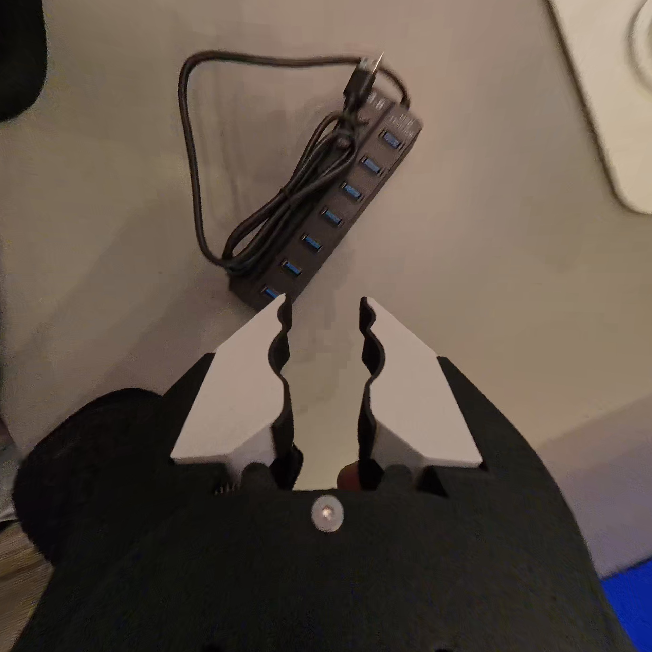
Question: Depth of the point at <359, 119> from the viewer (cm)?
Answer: 18.4 centimetres.

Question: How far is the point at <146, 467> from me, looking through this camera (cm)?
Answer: 6.0 centimetres.

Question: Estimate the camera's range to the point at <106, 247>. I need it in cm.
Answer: 19.9 centimetres.

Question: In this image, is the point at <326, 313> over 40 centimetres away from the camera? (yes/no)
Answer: No.

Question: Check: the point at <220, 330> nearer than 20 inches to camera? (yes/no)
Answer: Yes.

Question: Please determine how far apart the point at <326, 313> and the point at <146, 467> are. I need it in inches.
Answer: 6.2 inches.

